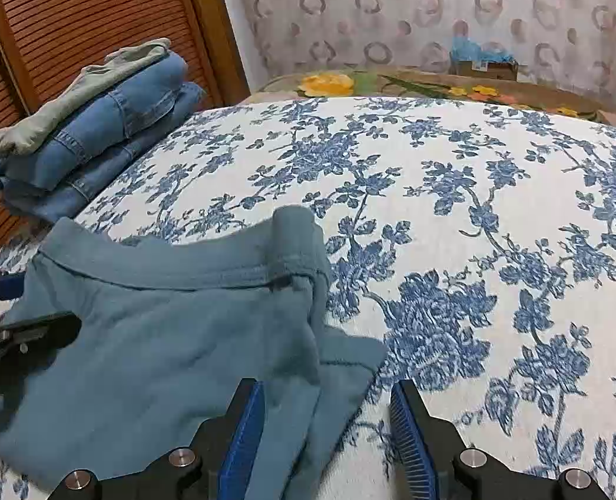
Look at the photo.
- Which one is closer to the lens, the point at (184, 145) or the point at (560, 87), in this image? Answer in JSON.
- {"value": "point at (184, 145)"}
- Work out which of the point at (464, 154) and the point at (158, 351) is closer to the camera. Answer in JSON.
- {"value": "point at (158, 351)"}
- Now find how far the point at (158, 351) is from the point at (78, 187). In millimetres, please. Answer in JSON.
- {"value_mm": 274}
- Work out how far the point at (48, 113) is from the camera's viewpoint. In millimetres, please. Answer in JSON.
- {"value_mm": 302}
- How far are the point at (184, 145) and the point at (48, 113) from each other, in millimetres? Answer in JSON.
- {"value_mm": 162}
